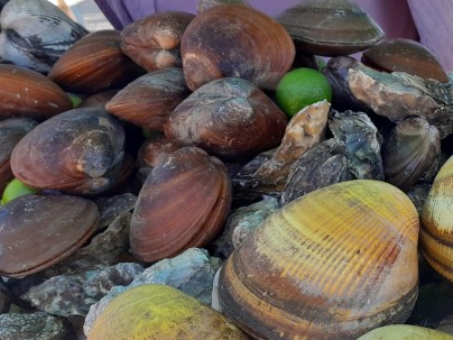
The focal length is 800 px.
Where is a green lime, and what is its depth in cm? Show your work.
Pixel: (301, 90)
Opposite edges: (275, 100), (326, 80)
Size in the image = √((326 − 275)² + (100 − 80)²) = 55 px
True size ≈ 4.2 cm
Distance from the camera = focal length × true size / size in the image = 800 × 4.2 / 55 = 61.1 cm
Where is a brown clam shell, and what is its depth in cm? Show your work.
Pixel: (325, 269)
Opposite edges: (231, 319), (417, 218)
Size in the image = √((417 − 231)² + (319 − 218)²) = 212 px
True size ≈ 12.2 cm
Distance from the camera = focal length × true size / size in the image = 800 × 12.2 / 212 = 46.0 cm
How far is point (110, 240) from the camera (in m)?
0.595
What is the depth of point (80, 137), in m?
0.593
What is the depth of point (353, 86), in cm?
57.9
